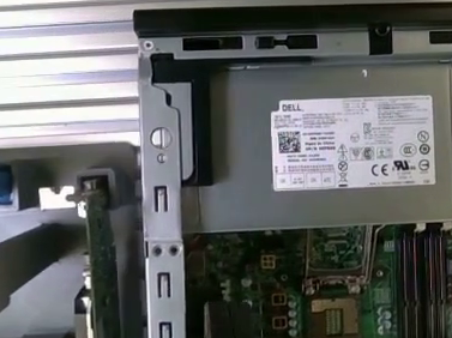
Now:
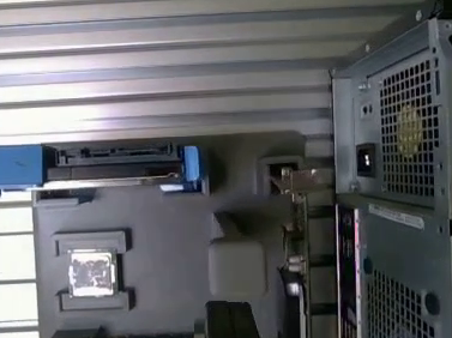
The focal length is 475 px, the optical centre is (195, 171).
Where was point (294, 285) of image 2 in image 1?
[86, 299]
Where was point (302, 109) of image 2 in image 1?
[132, 120]
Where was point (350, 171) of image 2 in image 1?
hidden
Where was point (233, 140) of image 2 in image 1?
[59, 152]
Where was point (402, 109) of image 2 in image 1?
hidden
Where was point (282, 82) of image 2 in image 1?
[111, 93]
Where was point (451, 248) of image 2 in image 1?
[147, 270]
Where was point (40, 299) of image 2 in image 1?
out of view
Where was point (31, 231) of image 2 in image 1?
out of view
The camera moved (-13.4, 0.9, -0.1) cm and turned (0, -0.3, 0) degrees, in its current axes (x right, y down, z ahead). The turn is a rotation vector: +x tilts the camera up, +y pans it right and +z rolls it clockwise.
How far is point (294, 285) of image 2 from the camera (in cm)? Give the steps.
In image 1: (86, 299)
Lens distortion: small
With the camera's turn undone = (86, 299) rotated by (0, 0.3, 0) degrees = (89, 299)
Shift in x = 89 − 294 = -205 px
Pixels from centre = 89 − 195 = -106 px
Depth = (focal length × move right − pixels from centre × move ahead) / shift = (475 × (-13.4) − (-106) × (-0.1)) / (-205) = (-6365 − 10.6) / (-205) = -6375.6 / (-205) = 31.1 cm
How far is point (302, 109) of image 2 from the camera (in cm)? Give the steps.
In image 1: (132, 120)
Lens distortion: small
With the camera's turn undone = (132, 120) rotated by (0, 0.3, 0) degrees = (135, 120)
Shift in x = 135 − 302 = -167 px
Pixels from centre = 135 − 195 = -60 px
Depth = (focal length × move right − pixels from centre × move ahead) / shift = (475 × (-13.4) − (-60) × (-0.1)) / (-167) = (-6365 − 6) / (-167) = -6371 / (-167) = 38.1 cm
